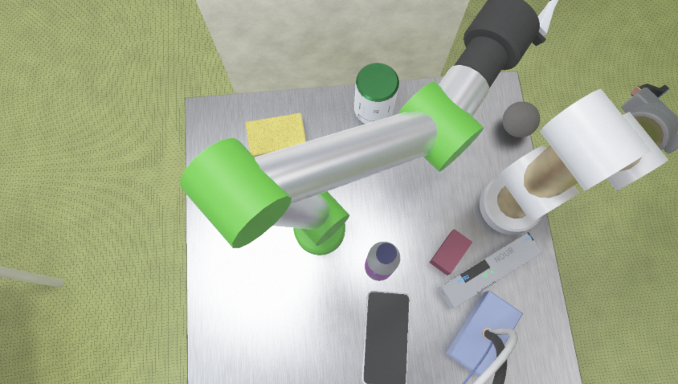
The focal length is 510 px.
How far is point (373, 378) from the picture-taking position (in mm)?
826

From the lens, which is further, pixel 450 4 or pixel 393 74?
pixel 450 4

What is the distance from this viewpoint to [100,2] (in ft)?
6.512

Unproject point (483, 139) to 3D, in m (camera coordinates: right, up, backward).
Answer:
(0.272, 0.099, -0.949)

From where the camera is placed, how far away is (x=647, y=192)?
1774mm

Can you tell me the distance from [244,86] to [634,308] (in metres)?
1.462

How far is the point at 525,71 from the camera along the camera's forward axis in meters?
1.903

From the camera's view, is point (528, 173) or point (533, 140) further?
point (533, 140)

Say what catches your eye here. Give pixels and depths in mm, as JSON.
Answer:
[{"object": "box", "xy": [489, 271], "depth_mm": 845}, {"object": "phone", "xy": [386, 338], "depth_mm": 843}, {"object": "bottle", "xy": [381, 260], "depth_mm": 737}, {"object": "sponge", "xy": [275, 133], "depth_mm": 923}]

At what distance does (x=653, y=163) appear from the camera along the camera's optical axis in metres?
0.712

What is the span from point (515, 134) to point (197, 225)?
596mm

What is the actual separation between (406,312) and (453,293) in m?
0.085

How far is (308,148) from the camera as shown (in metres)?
0.480

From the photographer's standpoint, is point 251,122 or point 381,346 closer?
point 381,346

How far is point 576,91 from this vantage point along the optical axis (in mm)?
1881

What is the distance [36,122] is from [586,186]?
1.894 metres

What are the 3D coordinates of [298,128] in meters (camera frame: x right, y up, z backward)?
(-0.074, 0.115, -0.925)

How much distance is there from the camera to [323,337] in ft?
2.794
